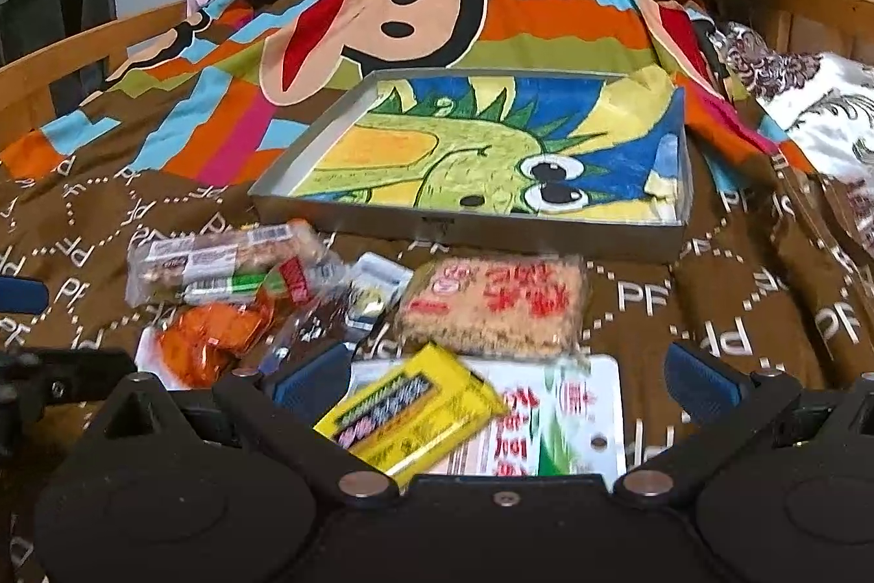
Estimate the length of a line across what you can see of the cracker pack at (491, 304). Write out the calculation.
Physical size ≈ 10.4 cm
Edges: (400, 302), (585, 308)
Apparent size = √((585 - 400)² + (308 - 302)²) = 185 px
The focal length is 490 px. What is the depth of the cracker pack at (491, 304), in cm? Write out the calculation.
Depth = focal length · physical size / apparent size = 490 · 10.4 / 185 = 27.5 cm
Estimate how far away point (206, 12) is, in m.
0.733
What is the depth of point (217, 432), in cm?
7.4
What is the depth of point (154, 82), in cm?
53.8
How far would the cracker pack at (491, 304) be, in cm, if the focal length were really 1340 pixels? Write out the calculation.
Depth = focal length · physical size / apparent size = 1340 · 10.4 / 185 = 75.3 cm
